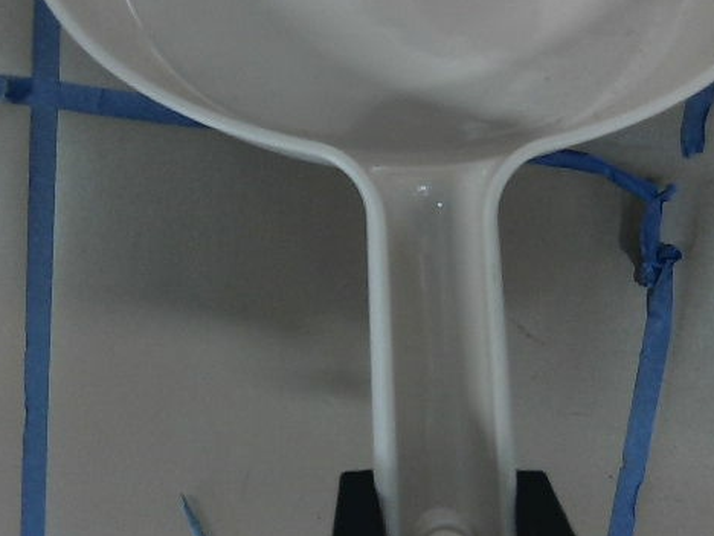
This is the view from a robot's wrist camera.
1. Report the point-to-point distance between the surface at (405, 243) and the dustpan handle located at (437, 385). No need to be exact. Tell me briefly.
They're about 3cm apart.
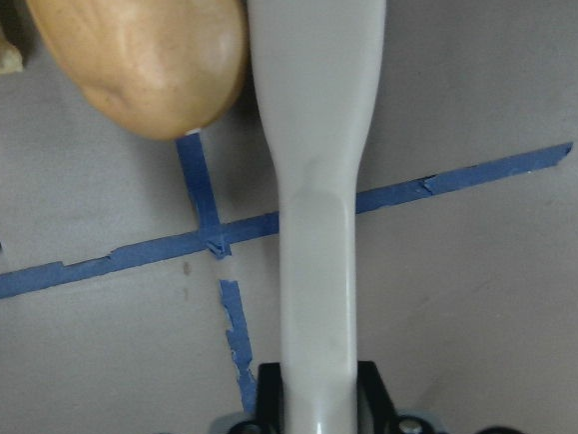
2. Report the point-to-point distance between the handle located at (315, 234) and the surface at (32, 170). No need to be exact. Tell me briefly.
They're about 12cm apart.
